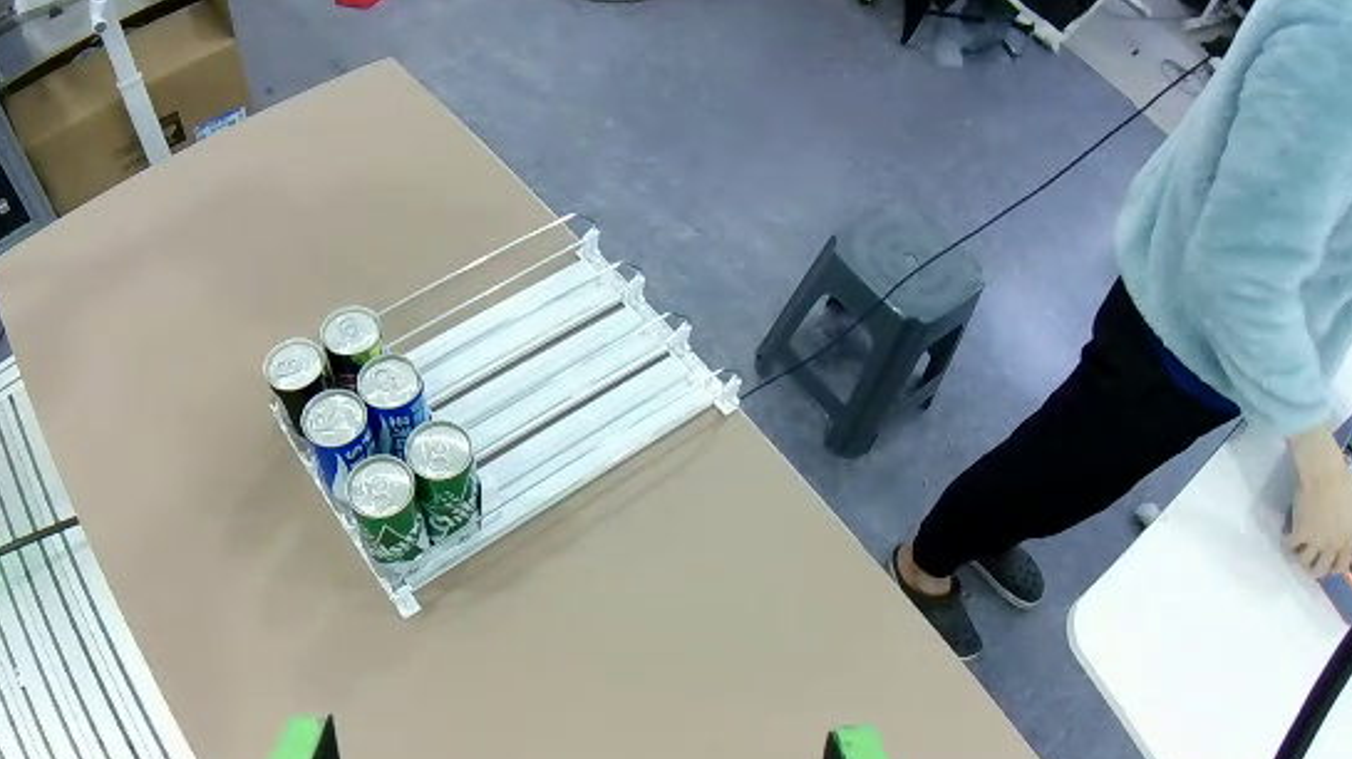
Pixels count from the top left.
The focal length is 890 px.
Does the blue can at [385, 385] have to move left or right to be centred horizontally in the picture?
right
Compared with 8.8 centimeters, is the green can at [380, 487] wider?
no
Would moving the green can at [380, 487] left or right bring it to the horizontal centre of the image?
right
